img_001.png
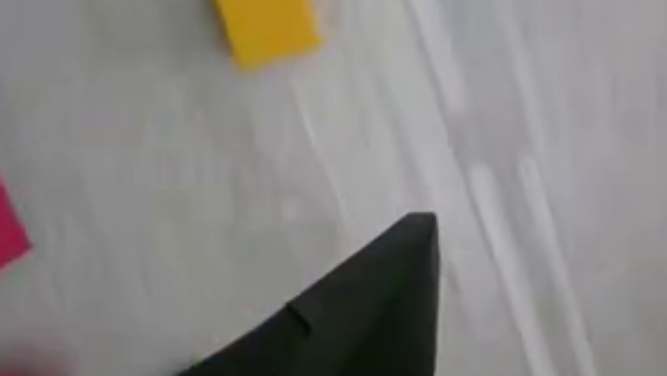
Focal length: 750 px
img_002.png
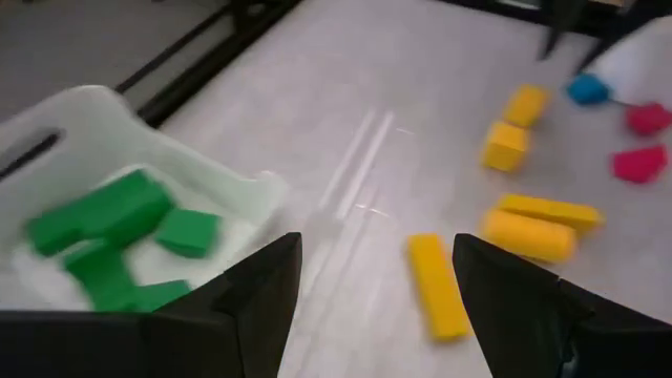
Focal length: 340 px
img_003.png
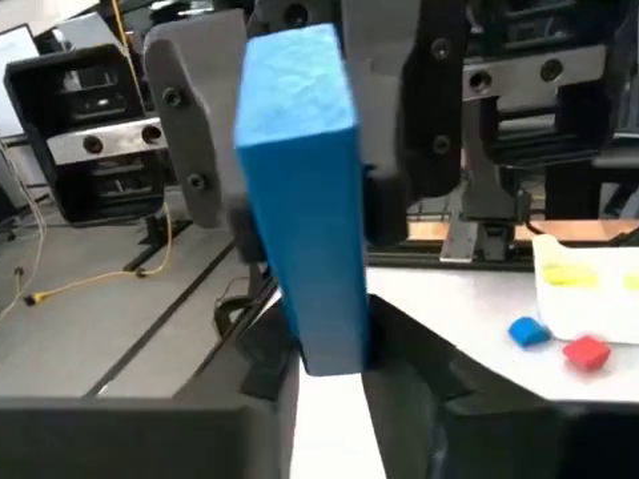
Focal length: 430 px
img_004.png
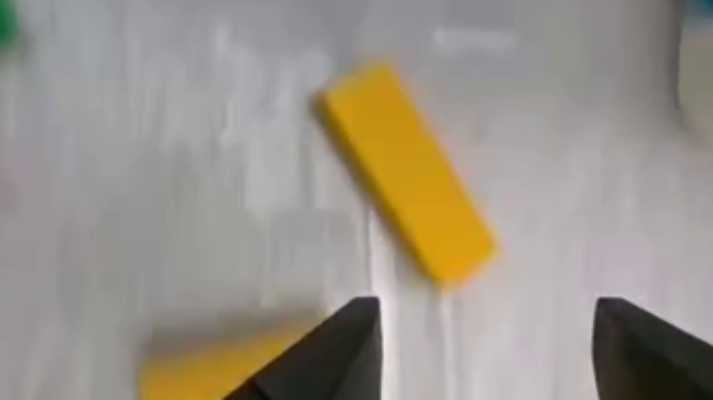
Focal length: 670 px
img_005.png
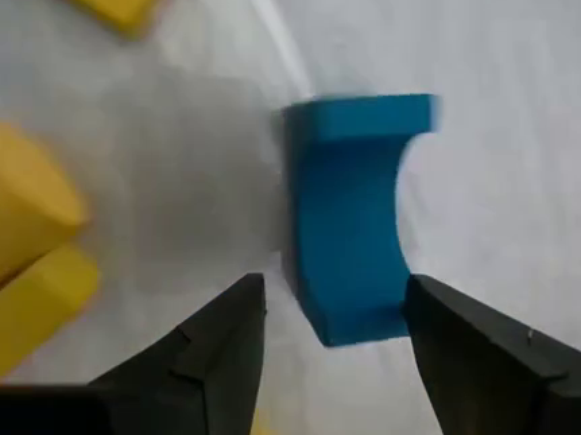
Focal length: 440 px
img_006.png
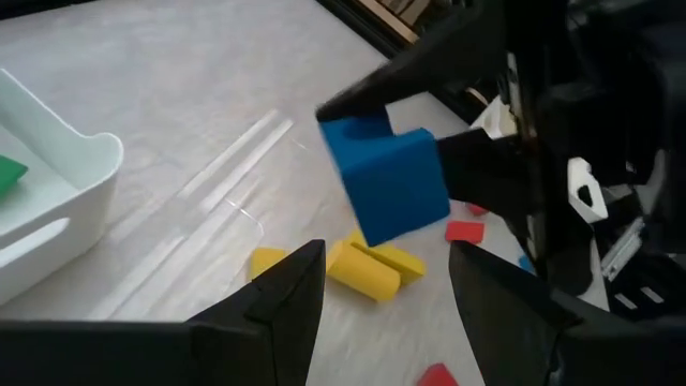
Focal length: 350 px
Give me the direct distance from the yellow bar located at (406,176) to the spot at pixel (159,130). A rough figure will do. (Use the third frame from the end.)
Just about 8 centimetres.

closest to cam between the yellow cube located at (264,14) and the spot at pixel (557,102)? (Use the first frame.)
The yellow cube located at (264,14) is in front.

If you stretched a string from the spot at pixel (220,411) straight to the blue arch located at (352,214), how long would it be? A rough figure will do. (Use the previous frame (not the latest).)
My estimate is 7 centimetres.

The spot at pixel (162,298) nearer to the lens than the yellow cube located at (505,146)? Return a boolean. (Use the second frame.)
True

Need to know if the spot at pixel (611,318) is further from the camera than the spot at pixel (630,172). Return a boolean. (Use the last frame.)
False

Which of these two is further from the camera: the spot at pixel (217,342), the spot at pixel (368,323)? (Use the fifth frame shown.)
the spot at pixel (368,323)

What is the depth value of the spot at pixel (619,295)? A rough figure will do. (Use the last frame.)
Around 65 centimetres.

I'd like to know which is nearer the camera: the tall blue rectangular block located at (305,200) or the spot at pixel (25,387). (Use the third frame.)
The tall blue rectangular block located at (305,200).

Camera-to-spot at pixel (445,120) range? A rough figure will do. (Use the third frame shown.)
12 centimetres from the camera.

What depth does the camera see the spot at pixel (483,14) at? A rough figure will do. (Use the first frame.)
31 centimetres from the camera.

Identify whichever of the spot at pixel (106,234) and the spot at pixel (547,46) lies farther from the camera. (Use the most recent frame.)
The spot at pixel (106,234) lies farther out.

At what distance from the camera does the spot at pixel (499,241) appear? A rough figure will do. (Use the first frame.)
Its depth is about 34 centimetres.

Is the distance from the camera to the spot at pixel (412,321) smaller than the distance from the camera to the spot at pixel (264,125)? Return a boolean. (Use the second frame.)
True

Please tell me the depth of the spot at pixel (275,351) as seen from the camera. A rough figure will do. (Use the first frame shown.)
Somewhere near 7 centimetres.

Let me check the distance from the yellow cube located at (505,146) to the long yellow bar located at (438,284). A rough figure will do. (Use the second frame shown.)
I'd say 15 centimetres.

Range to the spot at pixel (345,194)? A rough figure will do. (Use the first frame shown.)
33 centimetres.

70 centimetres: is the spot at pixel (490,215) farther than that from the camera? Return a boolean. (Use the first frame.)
False

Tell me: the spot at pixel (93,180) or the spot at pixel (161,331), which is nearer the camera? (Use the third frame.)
The spot at pixel (93,180) sits closer.

